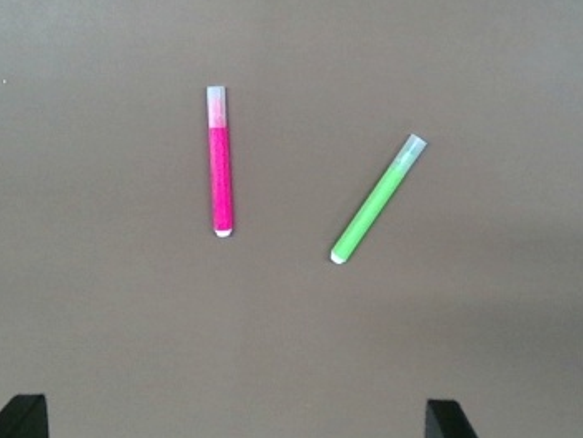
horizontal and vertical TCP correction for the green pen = 109 millimetres to the right and 19 millimetres up.
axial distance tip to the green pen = 402 millimetres.
